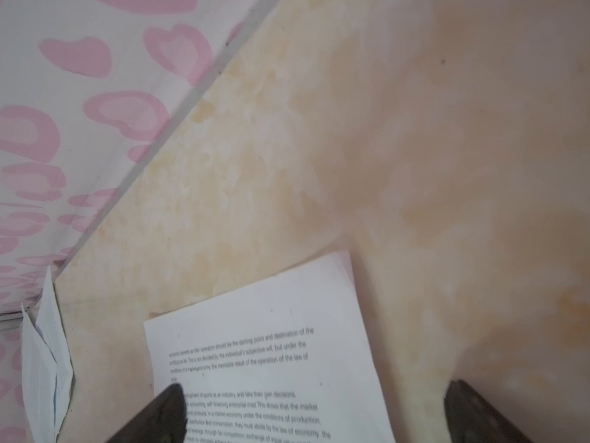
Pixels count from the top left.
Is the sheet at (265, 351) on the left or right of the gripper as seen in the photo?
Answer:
left
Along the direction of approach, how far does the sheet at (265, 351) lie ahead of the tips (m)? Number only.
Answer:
0.051
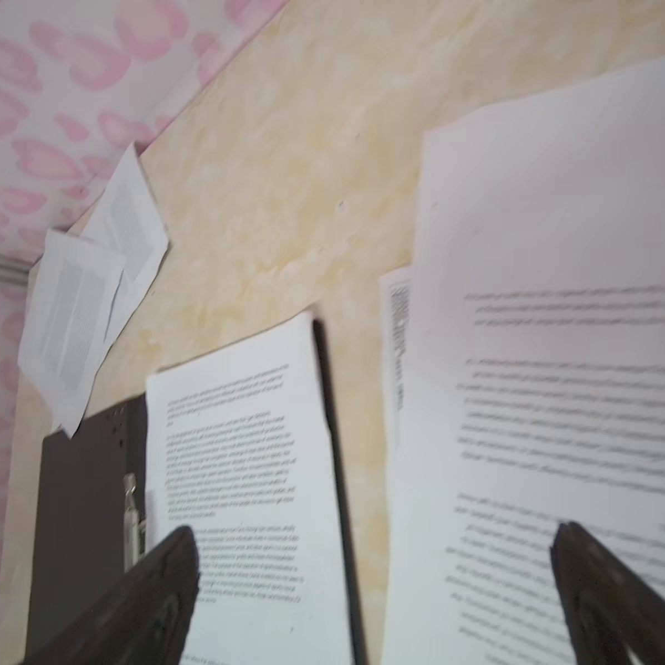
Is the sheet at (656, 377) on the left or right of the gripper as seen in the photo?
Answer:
right
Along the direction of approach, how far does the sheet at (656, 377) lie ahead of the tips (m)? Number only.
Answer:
0.067
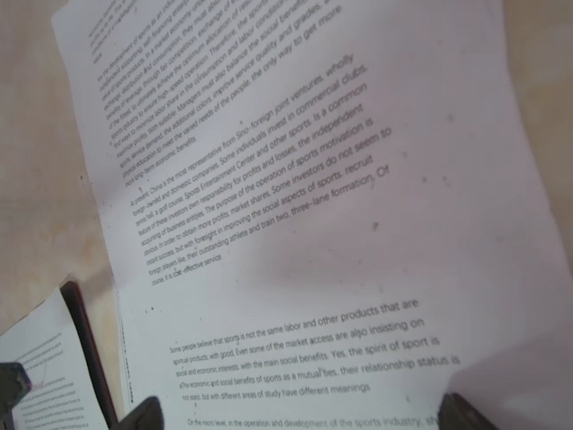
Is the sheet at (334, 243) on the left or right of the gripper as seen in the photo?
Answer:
right
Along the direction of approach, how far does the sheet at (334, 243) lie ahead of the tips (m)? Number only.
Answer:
0.040
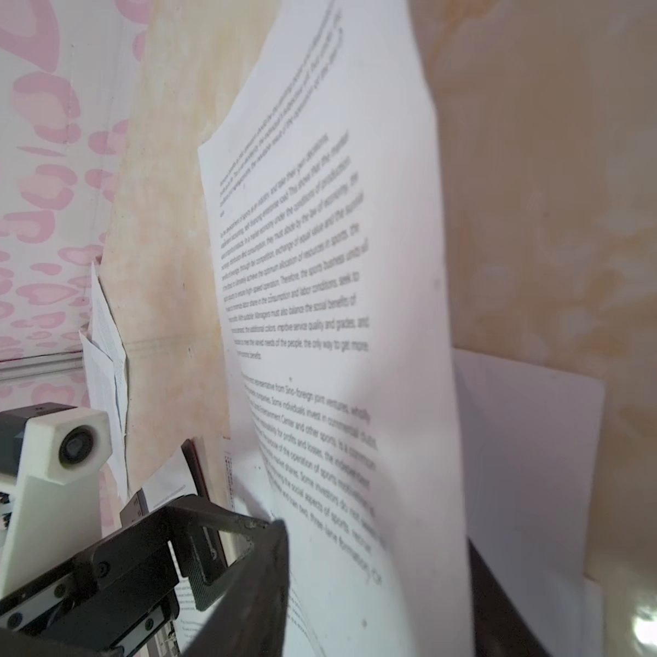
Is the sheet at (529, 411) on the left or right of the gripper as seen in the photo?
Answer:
right
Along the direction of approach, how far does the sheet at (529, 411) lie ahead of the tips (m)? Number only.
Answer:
0.018
